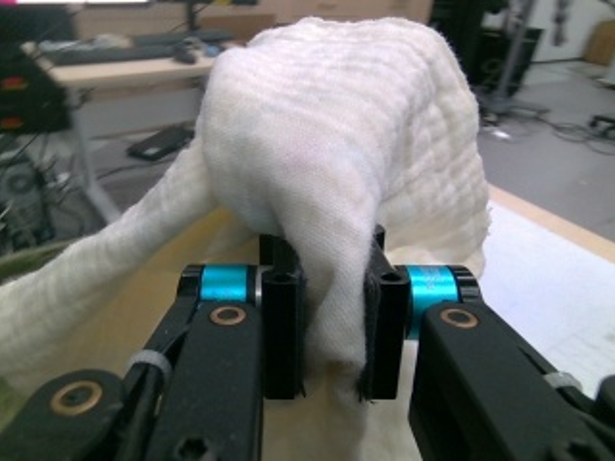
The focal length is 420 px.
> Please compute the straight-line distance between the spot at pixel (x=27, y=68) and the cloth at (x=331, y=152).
My estimate is 107.3 inches.
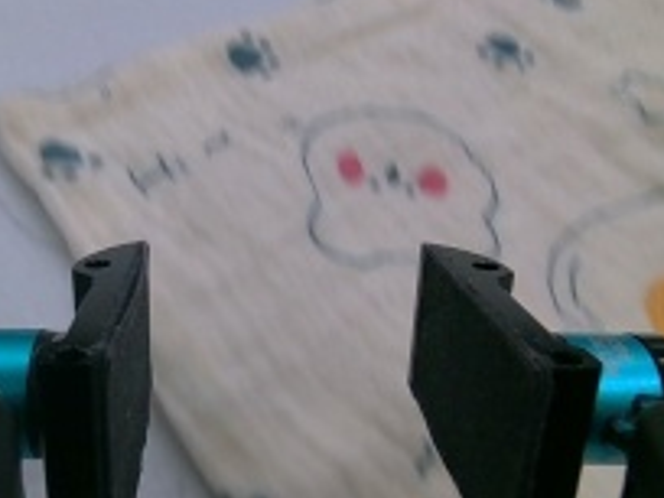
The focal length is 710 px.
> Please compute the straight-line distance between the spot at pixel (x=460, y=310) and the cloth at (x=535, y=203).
My estimate is 4.4 inches.
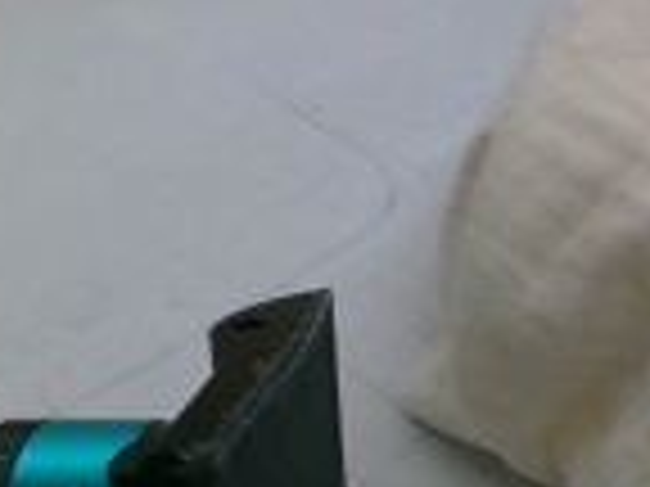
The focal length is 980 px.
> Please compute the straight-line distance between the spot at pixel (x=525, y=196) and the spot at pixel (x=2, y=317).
My estimate is 5.0 inches.
